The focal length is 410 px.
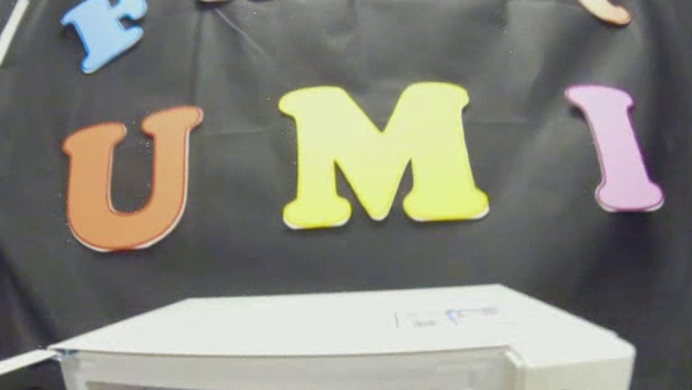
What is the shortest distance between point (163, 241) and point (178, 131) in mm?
242

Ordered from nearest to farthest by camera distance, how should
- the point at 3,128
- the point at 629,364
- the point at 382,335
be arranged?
the point at 629,364
the point at 382,335
the point at 3,128

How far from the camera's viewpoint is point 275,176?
28.03 inches

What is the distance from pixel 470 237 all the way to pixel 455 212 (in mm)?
55

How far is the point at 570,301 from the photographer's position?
2.050 feet

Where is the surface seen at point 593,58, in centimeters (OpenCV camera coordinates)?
(54.0, -38.7, 72.8)

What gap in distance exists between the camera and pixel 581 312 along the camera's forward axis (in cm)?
61.8

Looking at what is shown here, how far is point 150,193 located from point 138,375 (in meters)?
0.534

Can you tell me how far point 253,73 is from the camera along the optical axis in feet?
2.534

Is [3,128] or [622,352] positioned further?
[3,128]

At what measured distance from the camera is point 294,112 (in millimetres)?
749

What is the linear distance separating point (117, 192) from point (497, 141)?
71.4 centimetres

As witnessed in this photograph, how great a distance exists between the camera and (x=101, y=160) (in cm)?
69.5

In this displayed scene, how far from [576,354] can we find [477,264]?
47.1 centimetres

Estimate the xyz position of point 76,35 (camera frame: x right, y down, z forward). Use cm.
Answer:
(-62.9, -51.1, 76.8)

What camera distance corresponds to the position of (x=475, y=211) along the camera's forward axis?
68.2 centimetres

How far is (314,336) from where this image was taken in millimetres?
274

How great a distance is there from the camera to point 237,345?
25.3 cm

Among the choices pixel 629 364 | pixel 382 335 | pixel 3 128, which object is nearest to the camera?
pixel 629 364

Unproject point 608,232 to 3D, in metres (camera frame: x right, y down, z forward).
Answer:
(0.492, 0.044, 0.642)

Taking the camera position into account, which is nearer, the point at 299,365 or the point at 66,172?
the point at 299,365

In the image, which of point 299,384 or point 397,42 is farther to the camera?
point 397,42

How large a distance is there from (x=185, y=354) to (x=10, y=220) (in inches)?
27.44
